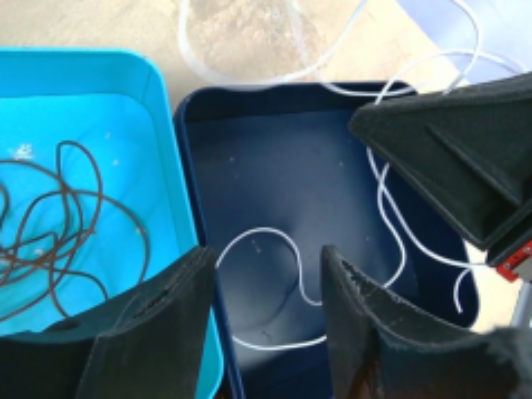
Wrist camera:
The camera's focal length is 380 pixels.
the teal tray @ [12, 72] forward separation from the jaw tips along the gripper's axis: 89 millimeters.
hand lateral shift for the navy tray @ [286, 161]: Right by 8 millimeters.
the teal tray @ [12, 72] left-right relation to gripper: Left.
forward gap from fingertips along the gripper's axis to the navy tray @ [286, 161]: 129 millimeters.
